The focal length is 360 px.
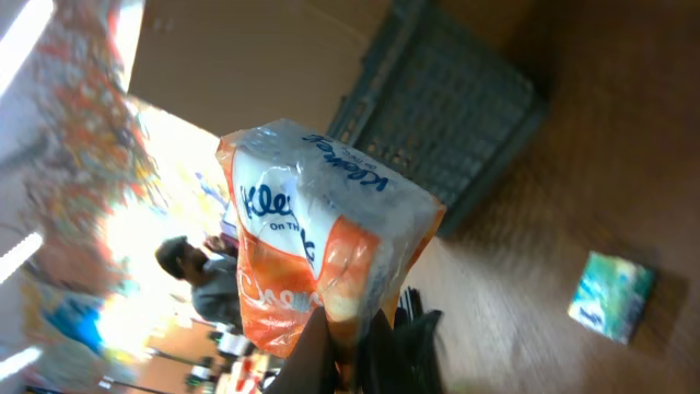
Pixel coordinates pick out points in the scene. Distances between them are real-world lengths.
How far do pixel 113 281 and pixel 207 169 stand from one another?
1431 mm

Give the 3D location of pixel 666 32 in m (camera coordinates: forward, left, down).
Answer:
(0.444, -0.403, -0.206)

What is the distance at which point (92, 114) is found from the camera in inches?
95.18

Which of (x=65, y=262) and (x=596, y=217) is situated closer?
(x=596, y=217)

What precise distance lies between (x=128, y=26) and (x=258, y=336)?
2682mm

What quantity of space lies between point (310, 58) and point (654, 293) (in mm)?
821

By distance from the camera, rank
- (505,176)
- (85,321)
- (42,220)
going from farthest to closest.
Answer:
1. (85,321)
2. (42,220)
3. (505,176)

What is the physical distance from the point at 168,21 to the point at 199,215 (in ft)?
7.079

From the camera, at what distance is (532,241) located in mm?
507

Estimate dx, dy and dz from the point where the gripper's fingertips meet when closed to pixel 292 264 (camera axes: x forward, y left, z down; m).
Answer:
(0.010, 0.016, -0.015)

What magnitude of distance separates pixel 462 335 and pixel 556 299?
17.5cm

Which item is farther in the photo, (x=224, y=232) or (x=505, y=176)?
(x=224, y=232)

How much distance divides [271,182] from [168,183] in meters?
2.882

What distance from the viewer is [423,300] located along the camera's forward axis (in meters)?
0.704

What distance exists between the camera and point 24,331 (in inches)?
127.18

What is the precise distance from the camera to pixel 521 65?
71.8 centimetres

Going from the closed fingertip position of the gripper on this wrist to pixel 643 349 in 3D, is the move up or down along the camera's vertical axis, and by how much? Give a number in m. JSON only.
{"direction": "down", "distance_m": 0.109}

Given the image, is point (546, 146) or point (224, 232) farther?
point (224, 232)

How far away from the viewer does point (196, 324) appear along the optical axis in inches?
127.57

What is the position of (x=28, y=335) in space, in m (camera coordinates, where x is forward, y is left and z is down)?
(3.253, 2.938, 1.292)

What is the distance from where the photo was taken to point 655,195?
37.6 cm

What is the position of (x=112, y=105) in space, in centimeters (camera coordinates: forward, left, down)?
(239.3, 159.7, -61.2)

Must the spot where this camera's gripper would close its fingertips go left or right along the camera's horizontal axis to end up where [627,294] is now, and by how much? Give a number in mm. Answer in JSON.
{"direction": "right", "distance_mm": 268}

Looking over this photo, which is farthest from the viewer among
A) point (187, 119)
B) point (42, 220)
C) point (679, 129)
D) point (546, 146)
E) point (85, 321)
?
point (85, 321)

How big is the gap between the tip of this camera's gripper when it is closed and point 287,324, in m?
0.030

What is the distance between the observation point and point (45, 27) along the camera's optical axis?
216.6 cm

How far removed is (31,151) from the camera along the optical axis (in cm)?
251.5
